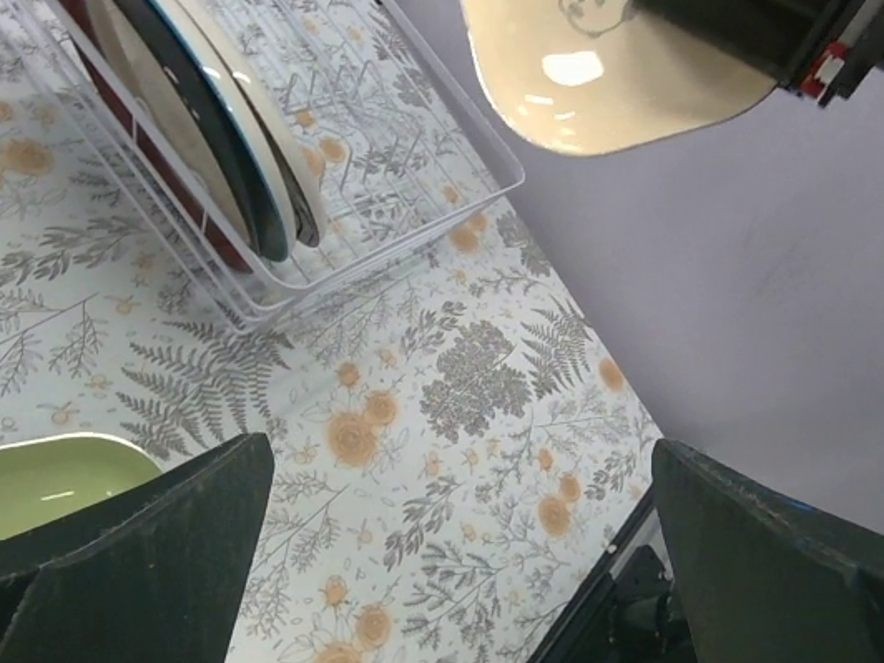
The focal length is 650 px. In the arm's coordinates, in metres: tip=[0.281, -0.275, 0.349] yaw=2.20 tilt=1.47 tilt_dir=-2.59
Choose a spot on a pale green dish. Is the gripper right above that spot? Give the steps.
Pale green dish: pixel (7, 491)
Where the gripper would land: (112, 646)
Offset right in the picture: about -0.077 m
Offset up in the picture: about 0.066 m
Picture right, in the arm's axes = (cos(yaw), sin(yaw)) = (cos(2.20), sin(2.20)) = (-0.589, 0.808)
Picture up, in the arm's axes = (-sin(yaw), cos(yaw)) = (-0.808, -0.589)
Move = offset right * picture right + offset up * picture up = -0.077 * (-0.589, 0.808) + 0.066 * (-0.808, -0.589) = (-0.008, -0.101) m
Goal = tip + move = (0.281, -0.275) + (-0.008, -0.101) = (0.273, -0.376) m
Distance to move = sqrt((-0.008)^2 + (-0.101)^2) = 0.101 m
Lined up (within 0.02 m)? 0.101 >= 0.02, so no
